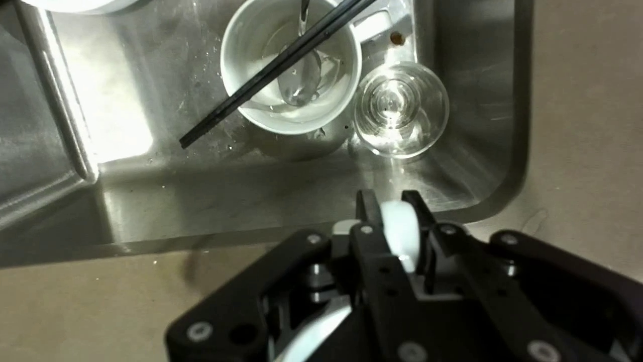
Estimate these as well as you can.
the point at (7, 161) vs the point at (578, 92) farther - The point at (7, 161)
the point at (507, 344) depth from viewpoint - 73mm
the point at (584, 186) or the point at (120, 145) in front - The point at (584, 186)
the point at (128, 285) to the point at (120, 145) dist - 219mm
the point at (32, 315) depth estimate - 238mm
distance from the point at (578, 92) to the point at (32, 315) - 341mm
